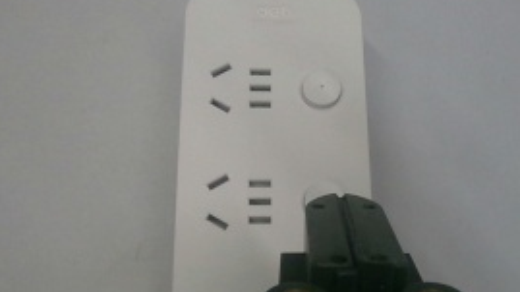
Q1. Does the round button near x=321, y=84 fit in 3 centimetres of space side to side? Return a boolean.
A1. True

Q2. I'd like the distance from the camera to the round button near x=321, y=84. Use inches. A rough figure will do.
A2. 6 inches, roughly.

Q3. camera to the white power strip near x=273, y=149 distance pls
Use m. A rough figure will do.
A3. About 0.15 metres.

